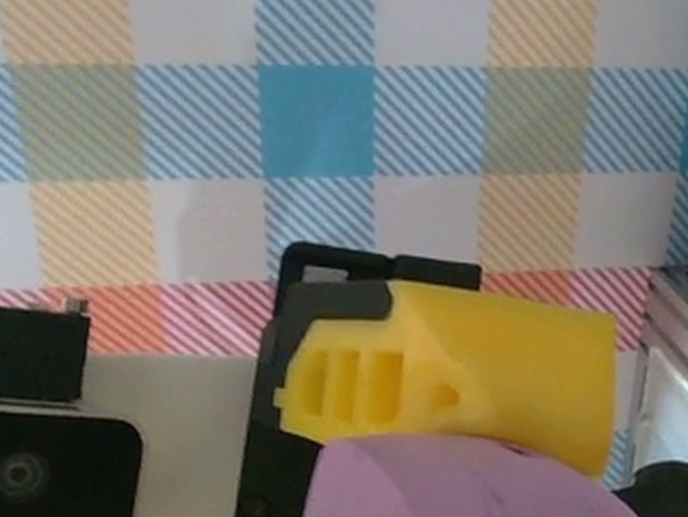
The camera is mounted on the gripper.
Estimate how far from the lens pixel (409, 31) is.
0.650 m from the camera.
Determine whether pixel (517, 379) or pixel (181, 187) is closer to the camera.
Pixel (517, 379) sits closer.
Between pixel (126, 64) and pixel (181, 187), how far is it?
Estimated: 0.098 m.
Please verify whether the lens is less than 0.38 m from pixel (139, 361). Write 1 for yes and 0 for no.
1
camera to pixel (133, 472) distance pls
Approximately 0.161 m.
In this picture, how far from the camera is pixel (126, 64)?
Pixel (126, 64) sits about 0.650 m away.
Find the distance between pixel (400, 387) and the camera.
About 0.118 m from the camera.
